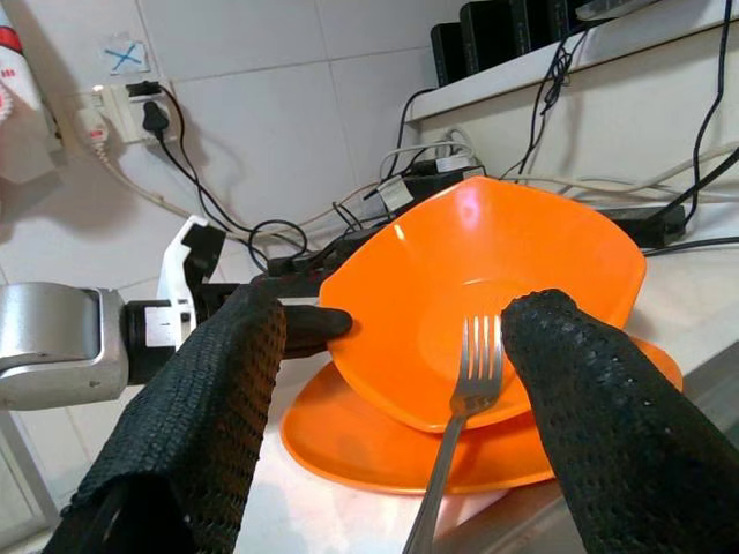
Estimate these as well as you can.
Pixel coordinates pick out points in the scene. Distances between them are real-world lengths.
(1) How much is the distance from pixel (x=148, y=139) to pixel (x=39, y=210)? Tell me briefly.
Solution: The 3D distance between pixel (x=148, y=139) and pixel (x=39, y=210) comes to 0.176 m.
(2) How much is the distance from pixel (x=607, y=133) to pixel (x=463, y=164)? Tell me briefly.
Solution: The 3D distance between pixel (x=607, y=133) and pixel (x=463, y=164) comes to 0.212 m.
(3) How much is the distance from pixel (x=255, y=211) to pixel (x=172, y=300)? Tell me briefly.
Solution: The 3D distance between pixel (x=255, y=211) and pixel (x=172, y=300) comes to 0.529 m.
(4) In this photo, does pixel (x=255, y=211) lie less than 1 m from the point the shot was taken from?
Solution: Yep
